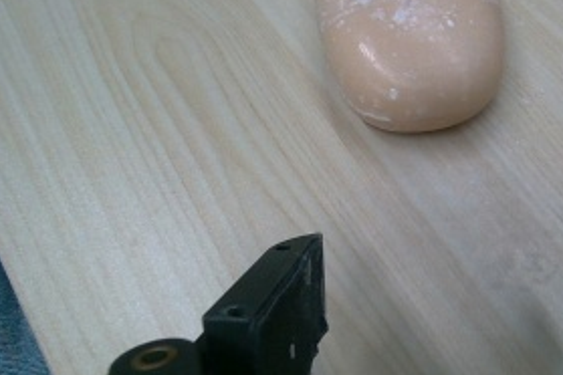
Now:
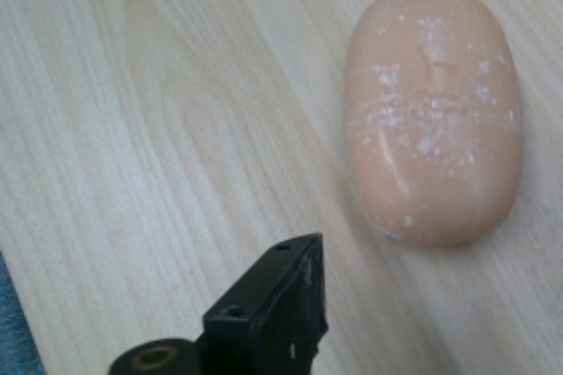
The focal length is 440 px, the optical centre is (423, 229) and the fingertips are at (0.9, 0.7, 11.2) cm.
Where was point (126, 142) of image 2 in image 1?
[96, 78]
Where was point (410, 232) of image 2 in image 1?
[397, 106]
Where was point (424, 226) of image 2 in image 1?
[411, 97]
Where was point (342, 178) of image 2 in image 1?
[322, 87]
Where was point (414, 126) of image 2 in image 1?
[387, 0]
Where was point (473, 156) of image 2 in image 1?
[451, 20]
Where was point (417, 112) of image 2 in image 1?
out of view
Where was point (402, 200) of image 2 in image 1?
[384, 73]
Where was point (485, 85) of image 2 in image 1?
out of view
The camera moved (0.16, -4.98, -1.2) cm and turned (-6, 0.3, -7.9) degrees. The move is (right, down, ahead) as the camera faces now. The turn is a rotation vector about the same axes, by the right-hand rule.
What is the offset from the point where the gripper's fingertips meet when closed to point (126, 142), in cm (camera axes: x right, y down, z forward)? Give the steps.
In image 1: (96, 78)
Lens distortion: small
Without the rotation = (96, 78) rotated by (6, -0.3, 7.9) degrees = (105, -23)
Shift in y = -23 − 142 = -165 px
Pixels from centre = -23 − 229 = -252 px
Depth = (focal length × move down − pixels from centre × move ahead) / shift = (440 × (-4.98) − (-252) × (-1.2)) / (-165) = (-2191.2 − 302.4) / (-165) = -2493.6 / (-165) = 15.1 cm
Right of the camera = (x − centre x) × depth / focal length = (126 − 423) × 15.1 / 440 = -10.2 cm
Down from the camera = (y − centre y) × depth / focal length = (142 − 229) × 15.1 / 440 = -3.0 cm
Offset = (right, down, depth) − fingertips = (-10.2, -3.0, 15.1) − (0.9, 0.7, 11.2) = (-11.1, -3.7, 3.9) cm
Between the fingers? no
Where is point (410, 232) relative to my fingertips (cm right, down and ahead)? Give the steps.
In image 1: (397, 106)
Lens distortion: small
Without the rotation = (397, 106) rotated by (6, -0.3, 7.9) degrees = (415, 52)
Shift in y = 52 − 232 = -180 px
Pixels from centre = 52 − 229 = -177 px
Depth = (focal length × move down − pixels from centre × move ahead) / shift = (440 × (-4.98) − (-177) × (-1.2)) / (-180) = (-2191.2 − 212.4) / (-180) = -2403.6 / (-180) = 13.4 cm
Right of the camera = (x − centre x) × depth / focal length = (410 − 423) × 13.4 / 440 = -0.4 cm
Down from the camera = (y − centre y) × depth / focal length = (232 − 229) × 13.4 / 440 = 0.1 cm
Offset = (right, down, depth) − fingertips = (-0.4, 0.1, 13.4) − (0.9, 0.7, 11.2) = (-1.3, -0.6, 2.2) cm
Between the fingers? no
